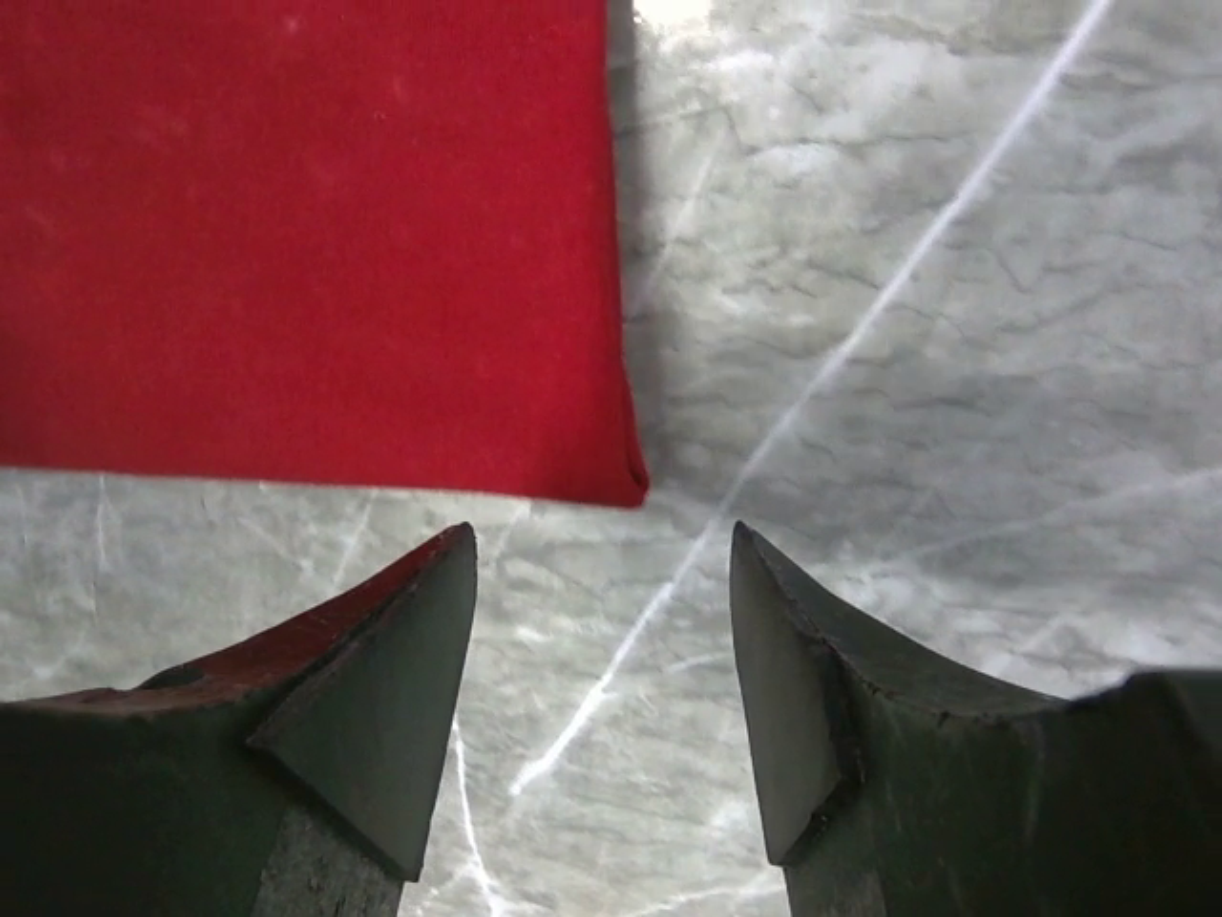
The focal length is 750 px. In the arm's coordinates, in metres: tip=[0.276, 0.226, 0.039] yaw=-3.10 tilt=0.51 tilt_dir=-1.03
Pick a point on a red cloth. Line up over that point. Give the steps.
Red cloth: pixel (308, 234)
Spot straight below the gripper: (630, 494)
Gap right in the image ≈ -0.068 m
Gap up in the image ≈ 0.057 m
Image right, in the arm's axes = (cos(yaw), sin(yaw)) = (cos(-3.10), sin(-3.10)) = (-0.999, -0.042)
Image up, in the arm's axes = (-sin(yaw), cos(yaw)) = (0.042, -0.999)
Move = gap right × image right + gap up × image up = -0.068 × (-0.999, -0.042) + 0.057 × (0.042, -0.999) = (0.070, -0.054) m
Target = tip + move = (0.276, 0.226) + (0.070, -0.054) = (0.346, 0.172) m
Distance to move = √(0.070² + (-0.054)²) = 0.088 m
Already lined up (within 0.02 m)? 0.088 ≥ 0.02, so no
